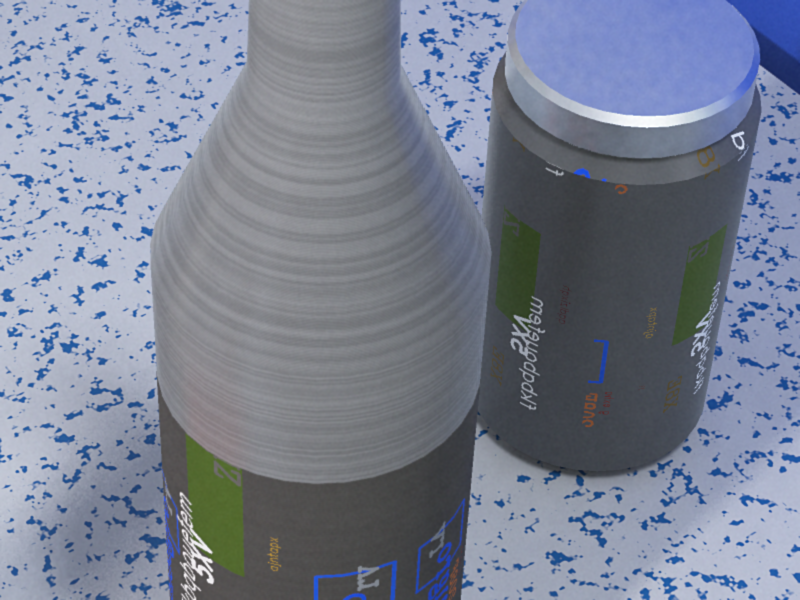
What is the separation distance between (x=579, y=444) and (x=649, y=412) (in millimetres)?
24

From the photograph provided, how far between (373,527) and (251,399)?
0.050 metres

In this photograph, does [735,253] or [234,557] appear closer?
[234,557]

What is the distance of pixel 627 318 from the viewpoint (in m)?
0.648

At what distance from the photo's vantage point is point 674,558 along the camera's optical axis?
68.0cm

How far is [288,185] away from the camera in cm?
46.1

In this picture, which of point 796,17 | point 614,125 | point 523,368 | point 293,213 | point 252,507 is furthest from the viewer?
point 796,17

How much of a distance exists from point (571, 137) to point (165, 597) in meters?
0.183

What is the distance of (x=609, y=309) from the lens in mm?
646

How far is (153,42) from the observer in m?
0.846

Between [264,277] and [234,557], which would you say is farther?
[234,557]

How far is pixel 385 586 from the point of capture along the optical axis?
533 millimetres

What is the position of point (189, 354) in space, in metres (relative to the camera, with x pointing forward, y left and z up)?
(0.489, 0.046, -0.012)

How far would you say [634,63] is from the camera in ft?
2.023

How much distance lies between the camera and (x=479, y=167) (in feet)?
2.633

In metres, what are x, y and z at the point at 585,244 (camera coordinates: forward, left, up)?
(0.630, -0.052, 0.016)

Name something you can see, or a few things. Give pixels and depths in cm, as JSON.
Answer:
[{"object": "jar", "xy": [612, 222], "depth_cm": 62.2}]

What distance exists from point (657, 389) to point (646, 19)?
0.115 meters
